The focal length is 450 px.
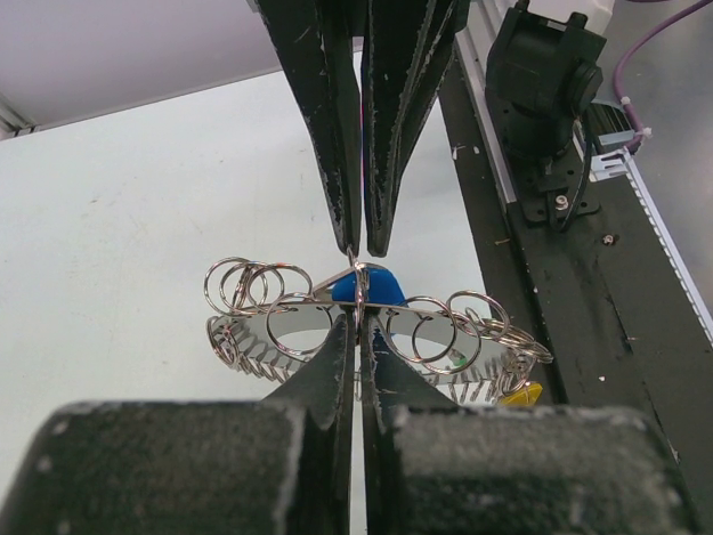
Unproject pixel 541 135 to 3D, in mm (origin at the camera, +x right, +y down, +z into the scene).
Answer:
(176, -126, 421)

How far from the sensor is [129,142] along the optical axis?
2.097 ft

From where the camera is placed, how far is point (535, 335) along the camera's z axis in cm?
39.0

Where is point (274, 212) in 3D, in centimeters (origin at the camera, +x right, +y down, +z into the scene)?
(-9.4, -6.3, 51.3)

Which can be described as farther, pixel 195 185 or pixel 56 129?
pixel 56 129

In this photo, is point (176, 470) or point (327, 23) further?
point (327, 23)

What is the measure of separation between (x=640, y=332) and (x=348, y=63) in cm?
35.0

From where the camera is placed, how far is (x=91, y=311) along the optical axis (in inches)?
19.81

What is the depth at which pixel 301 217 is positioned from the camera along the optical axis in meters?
0.501

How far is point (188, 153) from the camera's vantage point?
1.959ft

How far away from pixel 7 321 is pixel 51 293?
58 millimetres

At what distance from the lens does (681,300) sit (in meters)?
0.364

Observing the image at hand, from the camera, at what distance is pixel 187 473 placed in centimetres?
3.2

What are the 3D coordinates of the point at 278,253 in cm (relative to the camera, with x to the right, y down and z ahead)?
(-8.4, -1.5, 48.4)

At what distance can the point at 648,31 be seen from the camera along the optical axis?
521 millimetres

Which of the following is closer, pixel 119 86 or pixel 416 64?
pixel 416 64

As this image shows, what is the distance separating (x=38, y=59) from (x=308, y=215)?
53.8cm

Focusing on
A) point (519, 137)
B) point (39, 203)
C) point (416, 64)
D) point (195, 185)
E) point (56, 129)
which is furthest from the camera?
point (56, 129)

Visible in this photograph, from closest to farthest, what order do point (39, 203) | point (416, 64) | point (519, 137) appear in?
point (416, 64), point (519, 137), point (39, 203)

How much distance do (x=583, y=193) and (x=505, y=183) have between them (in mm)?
77

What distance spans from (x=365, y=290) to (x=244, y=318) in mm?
52

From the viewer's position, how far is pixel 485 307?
0.397m

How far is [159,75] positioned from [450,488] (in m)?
0.823
